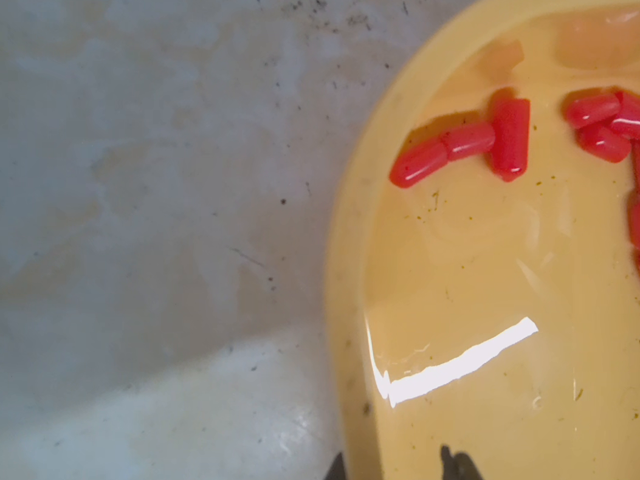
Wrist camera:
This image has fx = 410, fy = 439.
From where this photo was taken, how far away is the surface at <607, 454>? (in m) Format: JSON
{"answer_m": 0.158}
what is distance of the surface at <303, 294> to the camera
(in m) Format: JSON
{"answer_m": 0.126}
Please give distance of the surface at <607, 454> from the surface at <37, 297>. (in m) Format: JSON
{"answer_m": 0.209}
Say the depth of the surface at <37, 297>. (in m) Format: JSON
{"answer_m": 0.116}
